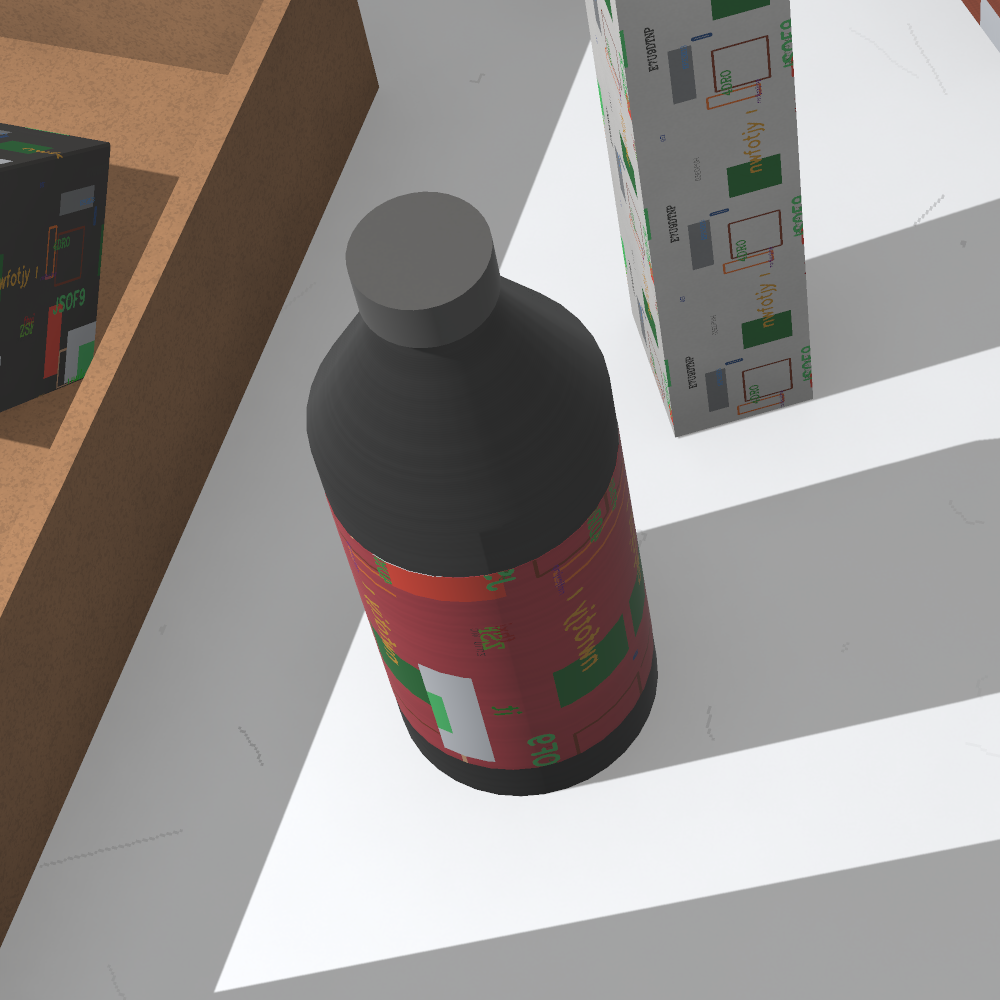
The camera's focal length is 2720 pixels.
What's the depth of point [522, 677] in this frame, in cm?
Roughly 63 cm.
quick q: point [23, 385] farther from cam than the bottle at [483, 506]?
Yes
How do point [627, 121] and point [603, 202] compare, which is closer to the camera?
Going with point [627, 121].
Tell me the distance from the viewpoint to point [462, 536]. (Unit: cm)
I'd say 58 cm.
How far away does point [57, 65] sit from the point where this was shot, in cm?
83 cm.
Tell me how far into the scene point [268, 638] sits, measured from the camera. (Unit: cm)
Somewhere near 72 cm.
